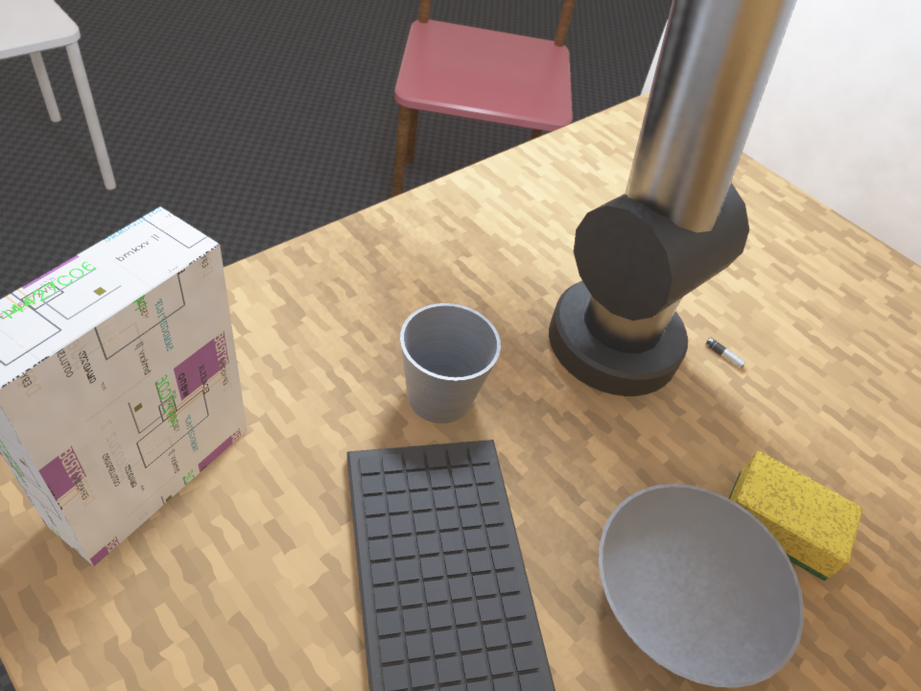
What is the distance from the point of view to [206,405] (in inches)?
21.96

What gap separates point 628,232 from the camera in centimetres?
60.1

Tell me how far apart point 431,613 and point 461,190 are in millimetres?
530

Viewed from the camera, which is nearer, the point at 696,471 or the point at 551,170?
the point at 696,471

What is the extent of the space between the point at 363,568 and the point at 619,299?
0.313m

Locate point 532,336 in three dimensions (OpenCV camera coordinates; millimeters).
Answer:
(75, -9, 755)

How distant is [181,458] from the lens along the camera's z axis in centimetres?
56.7

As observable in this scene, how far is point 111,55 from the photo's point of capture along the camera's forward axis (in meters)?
2.500

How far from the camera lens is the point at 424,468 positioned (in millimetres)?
617

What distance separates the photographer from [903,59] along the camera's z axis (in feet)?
2.759

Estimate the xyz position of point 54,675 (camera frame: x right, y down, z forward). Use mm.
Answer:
(-275, 223, 492)

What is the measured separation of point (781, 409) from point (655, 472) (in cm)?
17.1

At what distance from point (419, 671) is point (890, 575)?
421 millimetres

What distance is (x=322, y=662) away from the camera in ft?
1.709

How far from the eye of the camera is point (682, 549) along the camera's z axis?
615 mm

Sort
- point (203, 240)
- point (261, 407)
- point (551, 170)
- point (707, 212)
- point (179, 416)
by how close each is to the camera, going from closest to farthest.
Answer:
point (203, 240) → point (179, 416) → point (707, 212) → point (261, 407) → point (551, 170)

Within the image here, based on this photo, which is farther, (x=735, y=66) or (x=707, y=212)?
(x=707, y=212)
